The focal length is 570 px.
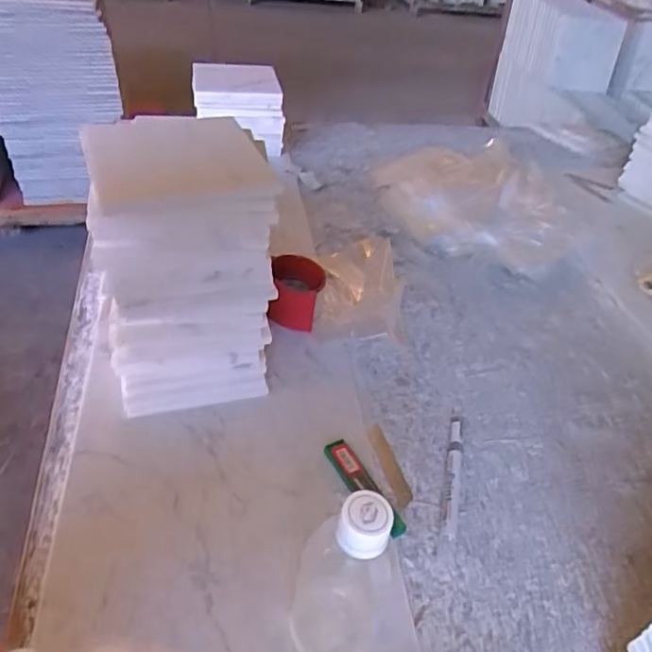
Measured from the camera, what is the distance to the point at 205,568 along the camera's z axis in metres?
0.494

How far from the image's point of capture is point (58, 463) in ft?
1.863

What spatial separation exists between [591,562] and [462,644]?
0.162m

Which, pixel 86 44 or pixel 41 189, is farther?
pixel 41 189

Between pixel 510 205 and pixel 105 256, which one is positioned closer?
pixel 105 256

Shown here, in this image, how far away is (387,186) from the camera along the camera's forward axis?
40.57 inches

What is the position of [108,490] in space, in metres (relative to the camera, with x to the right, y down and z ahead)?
(-0.207, 0.157, 0.540)

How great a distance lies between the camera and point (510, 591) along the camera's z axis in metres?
0.517

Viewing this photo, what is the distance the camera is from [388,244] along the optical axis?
90.5cm

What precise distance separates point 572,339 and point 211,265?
1.750 feet

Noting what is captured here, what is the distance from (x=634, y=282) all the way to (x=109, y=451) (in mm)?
763

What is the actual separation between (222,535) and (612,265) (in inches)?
29.44

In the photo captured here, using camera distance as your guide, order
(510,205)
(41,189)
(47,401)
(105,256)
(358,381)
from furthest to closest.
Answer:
(41,189), (47,401), (510,205), (358,381), (105,256)

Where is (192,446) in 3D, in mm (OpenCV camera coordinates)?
(-138, 125, 588)

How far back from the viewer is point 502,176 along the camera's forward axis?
36.94 inches

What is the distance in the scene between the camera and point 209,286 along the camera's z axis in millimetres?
544

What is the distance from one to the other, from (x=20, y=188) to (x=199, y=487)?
192.9 cm

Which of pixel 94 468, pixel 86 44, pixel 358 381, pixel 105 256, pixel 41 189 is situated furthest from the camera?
pixel 41 189

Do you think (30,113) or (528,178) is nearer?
(528,178)

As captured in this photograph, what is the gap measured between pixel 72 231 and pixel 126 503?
1789mm

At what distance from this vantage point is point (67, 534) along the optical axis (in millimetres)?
510

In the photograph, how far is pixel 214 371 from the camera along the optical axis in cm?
61.4

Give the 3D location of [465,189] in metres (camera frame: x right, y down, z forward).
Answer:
(0.228, -0.223, 0.929)
